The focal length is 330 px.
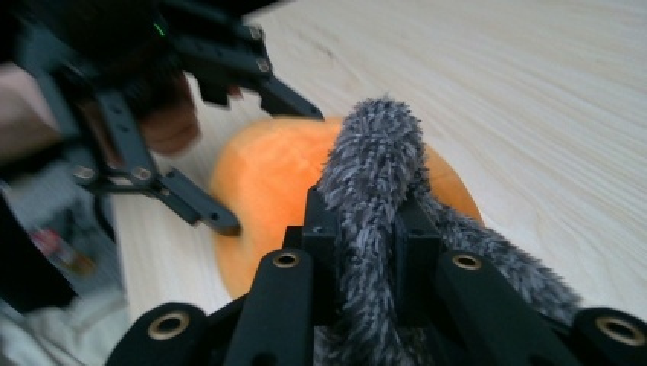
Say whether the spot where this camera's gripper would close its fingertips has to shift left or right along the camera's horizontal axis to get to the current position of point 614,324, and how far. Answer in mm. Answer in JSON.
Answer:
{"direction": "right", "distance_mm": 40}

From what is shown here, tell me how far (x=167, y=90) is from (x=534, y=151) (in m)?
0.248

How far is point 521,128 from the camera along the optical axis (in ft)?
0.827

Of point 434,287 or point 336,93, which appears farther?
point 336,93

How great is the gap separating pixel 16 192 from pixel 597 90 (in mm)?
1997

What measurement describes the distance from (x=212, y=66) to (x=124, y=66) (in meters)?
0.040

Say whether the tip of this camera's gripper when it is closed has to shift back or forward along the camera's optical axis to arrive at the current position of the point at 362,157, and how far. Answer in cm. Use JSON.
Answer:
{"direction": "back", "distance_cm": 2.5}

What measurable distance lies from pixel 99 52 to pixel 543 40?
0.366m

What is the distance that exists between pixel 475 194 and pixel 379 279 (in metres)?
0.173

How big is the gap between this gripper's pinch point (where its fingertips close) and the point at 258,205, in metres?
0.032

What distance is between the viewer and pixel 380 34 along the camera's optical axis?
38.7 centimetres

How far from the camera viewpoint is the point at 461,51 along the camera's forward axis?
0.334 meters

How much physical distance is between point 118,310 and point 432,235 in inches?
14.60

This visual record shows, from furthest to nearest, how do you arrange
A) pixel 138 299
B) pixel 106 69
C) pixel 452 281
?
1. pixel 138 299
2. pixel 106 69
3. pixel 452 281

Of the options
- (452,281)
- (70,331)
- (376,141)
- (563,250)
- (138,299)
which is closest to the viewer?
(452,281)

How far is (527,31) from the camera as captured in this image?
333 mm

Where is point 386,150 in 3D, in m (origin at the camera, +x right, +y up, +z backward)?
(0.017, 0.009, -0.088)

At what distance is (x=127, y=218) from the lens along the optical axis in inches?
10.70

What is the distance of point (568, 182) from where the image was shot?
8.48 inches

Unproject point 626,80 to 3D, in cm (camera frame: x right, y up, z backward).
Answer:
(24.2, 8.2, -26.4)

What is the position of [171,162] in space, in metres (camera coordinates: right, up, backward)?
(-0.141, 0.019, -0.309)

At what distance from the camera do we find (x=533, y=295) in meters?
0.078

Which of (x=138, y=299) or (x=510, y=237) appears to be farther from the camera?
(x=138, y=299)

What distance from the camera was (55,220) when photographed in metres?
1.323

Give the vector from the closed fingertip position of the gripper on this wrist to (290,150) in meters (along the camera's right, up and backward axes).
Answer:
(-0.021, 0.019, -0.013)

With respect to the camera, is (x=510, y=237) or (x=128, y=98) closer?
(x=128, y=98)

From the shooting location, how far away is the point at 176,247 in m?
0.243
